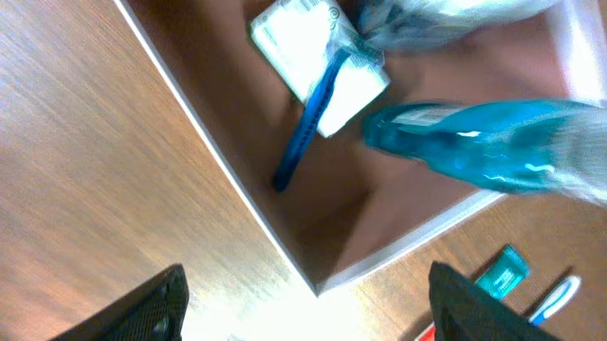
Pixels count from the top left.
The distance separating the toothbrush at 561,295 from the fingertips is 33.8 cm.
